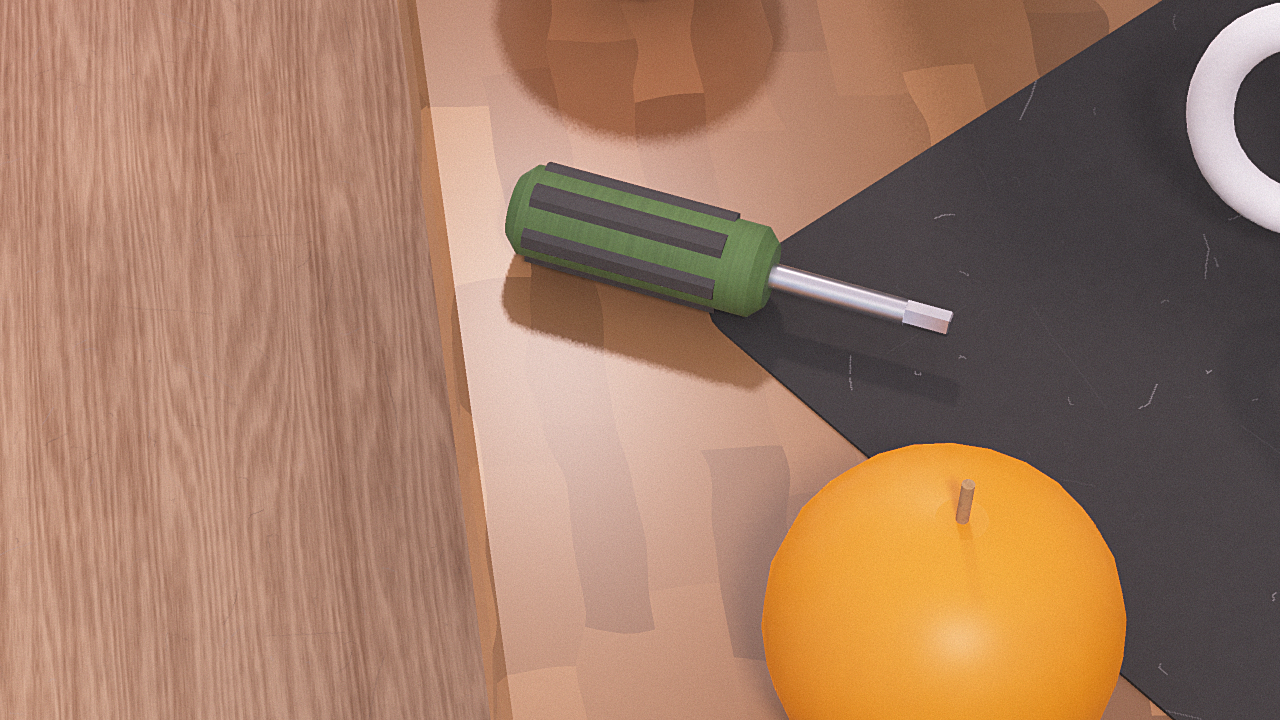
I'd like to know which is nearer the camera: the surface at <920, 673> or the screwdriver at <676, 249>. Answer in JSON.
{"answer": "surface at <920, 673>"}
At what distance from the camera does the surface at <829, 128> appear, in mm? Answer in JSON.
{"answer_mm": 803}
Compared with the surface at <321, 604>, is the surface at <455, 218> closer to the camera? Answer in JSON.
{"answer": true}
I need the actual distance from the surface at <1113, 596> to the screwdriver at <676, 249>, not the on-screen one. Use mm. Answer in JSON.
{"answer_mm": 140}
How far does the surface at <966, 461> lie from the point of view of this shot, in mm? Answer in JSON.
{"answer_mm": 661}
Is the separation between the surface at <1113, 596> and the camera under 1100 millimetres? Answer in JSON.
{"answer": true}
What distance is the surface at <945, 681> from the camera at, in mm? Answer in JSON.
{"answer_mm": 639}
